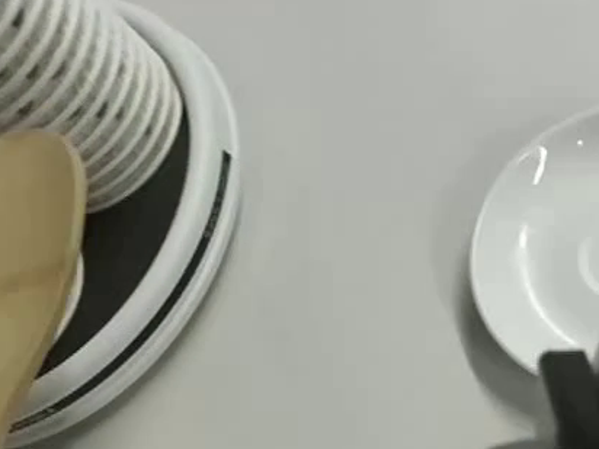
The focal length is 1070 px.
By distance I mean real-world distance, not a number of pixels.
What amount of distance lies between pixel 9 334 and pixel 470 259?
172 mm

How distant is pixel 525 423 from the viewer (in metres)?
0.388

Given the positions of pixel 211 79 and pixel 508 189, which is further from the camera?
pixel 211 79

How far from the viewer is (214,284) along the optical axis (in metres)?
0.483

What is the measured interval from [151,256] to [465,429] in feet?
0.518

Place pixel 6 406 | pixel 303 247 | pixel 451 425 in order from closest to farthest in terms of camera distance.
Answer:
pixel 6 406
pixel 451 425
pixel 303 247

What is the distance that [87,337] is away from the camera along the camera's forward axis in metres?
0.465

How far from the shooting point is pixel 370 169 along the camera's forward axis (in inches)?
18.66

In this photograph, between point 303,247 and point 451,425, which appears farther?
point 303,247

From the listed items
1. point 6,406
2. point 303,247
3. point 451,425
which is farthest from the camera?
point 303,247

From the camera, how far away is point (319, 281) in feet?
1.506

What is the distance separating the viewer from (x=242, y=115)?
1.715 feet

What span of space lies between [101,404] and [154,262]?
0.066 meters

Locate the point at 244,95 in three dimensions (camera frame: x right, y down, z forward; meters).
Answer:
(-0.025, -0.062, 0.528)

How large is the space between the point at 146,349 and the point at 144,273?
3.2 cm

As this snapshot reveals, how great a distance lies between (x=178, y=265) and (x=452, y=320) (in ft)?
0.391

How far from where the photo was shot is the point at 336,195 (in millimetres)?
476

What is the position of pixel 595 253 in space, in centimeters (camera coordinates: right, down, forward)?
(11.4, 1.1, 40.2)

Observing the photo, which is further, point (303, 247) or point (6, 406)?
point (303, 247)

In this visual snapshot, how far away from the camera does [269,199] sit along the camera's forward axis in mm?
491

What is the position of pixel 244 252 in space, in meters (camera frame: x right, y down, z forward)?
(-0.024, 0.013, 0.484)

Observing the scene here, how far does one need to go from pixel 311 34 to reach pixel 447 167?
0.369ft

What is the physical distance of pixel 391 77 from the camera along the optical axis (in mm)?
492
